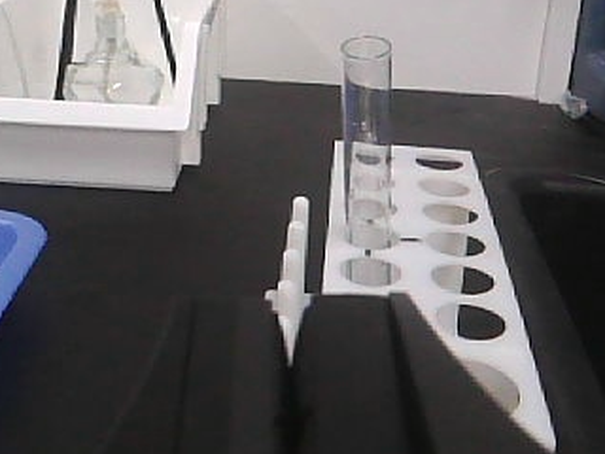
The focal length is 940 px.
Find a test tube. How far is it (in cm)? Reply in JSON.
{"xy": [367, 53], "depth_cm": 40.9}
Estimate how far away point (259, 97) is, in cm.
83.8
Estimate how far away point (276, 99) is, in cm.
83.4
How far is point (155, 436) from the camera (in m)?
0.090
